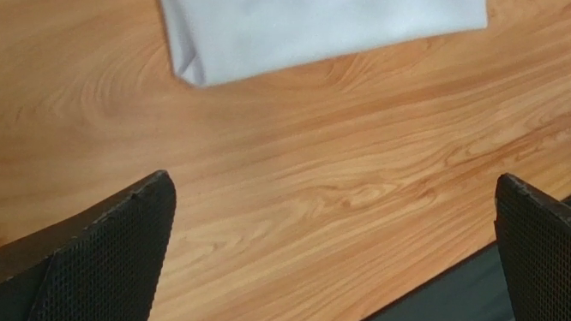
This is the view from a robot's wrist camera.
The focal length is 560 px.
- What's the z-distance of the point at (393,320) from the camera? Measure in inches. Round it. Number only.
= 14
- Of the point at (280,133) and the point at (90,181), which one is farther from the camera?
= point at (280,133)
- How much farther into the scene does the point at (192,163) lie than the point at (85,249)? Measure in inches. Round it. Number only.
= 7
- Could you work out the distance between the point at (102,233) and the point at (192,163)? Measure in inches. Round it. Number only.
= 7
- Check whether the point at (102,233) lies at a greater depth than the point at (231,191).
= no
